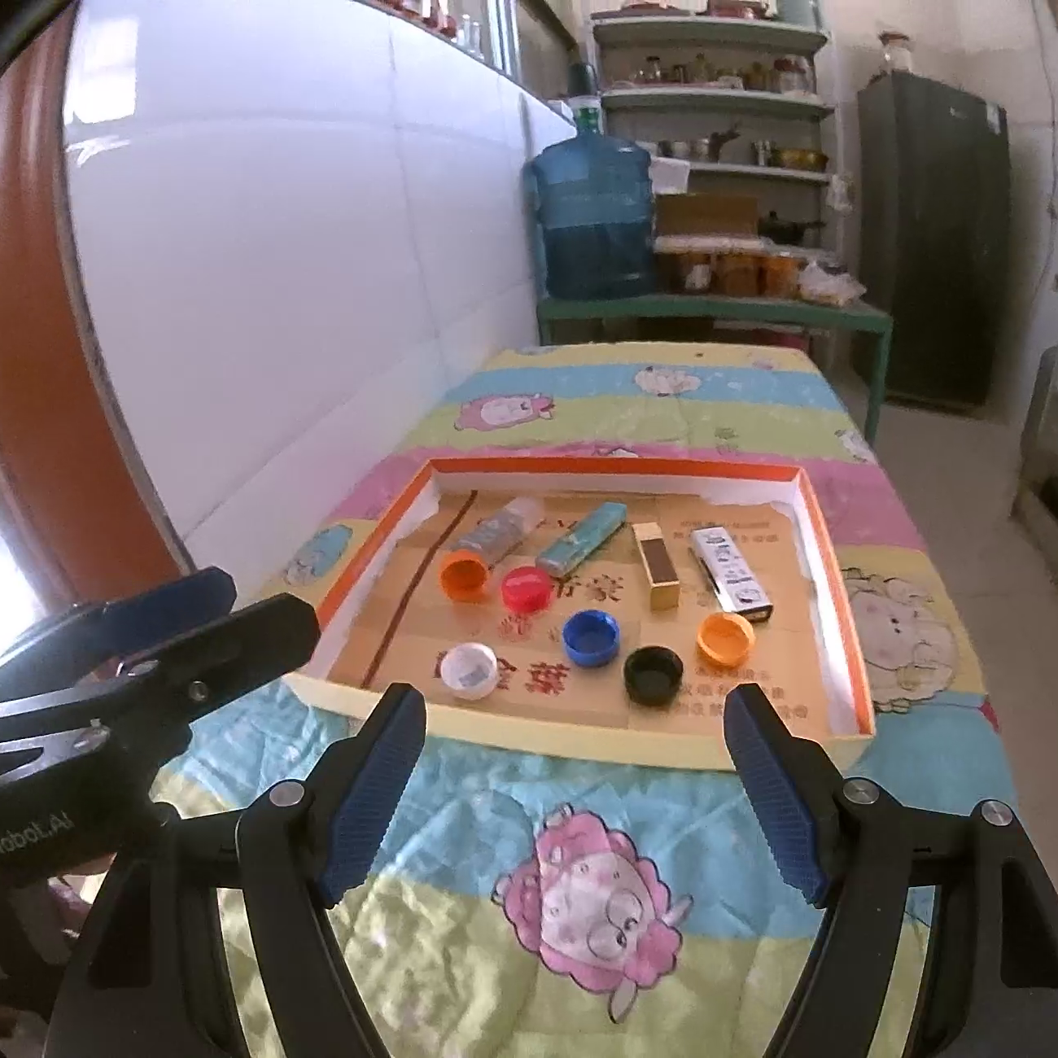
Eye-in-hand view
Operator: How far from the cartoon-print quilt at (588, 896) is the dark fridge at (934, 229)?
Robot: 222.7 cm
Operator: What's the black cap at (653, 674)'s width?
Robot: 2.9 cm
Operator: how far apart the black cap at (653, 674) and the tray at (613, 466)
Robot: 18.3 cm
